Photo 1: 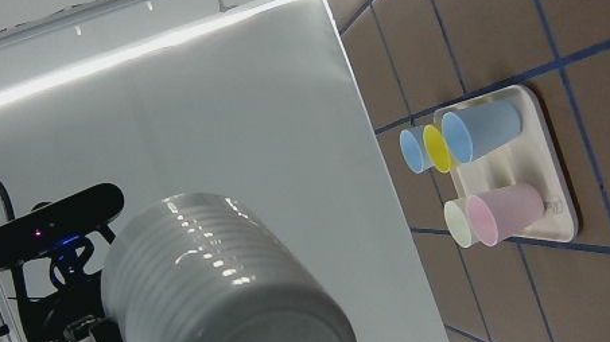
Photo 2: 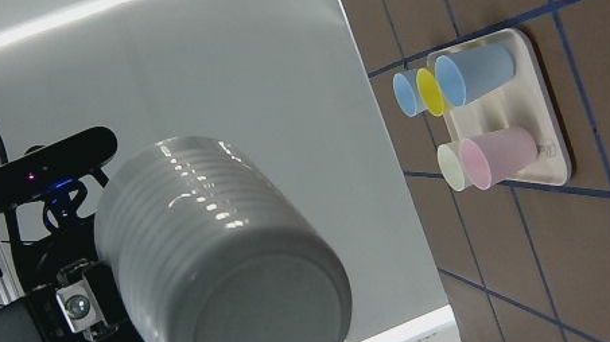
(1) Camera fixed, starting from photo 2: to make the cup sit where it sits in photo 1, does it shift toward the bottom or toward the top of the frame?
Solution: toward the bottom
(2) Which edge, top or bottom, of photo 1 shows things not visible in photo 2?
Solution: top
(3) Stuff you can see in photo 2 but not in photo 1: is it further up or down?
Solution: down
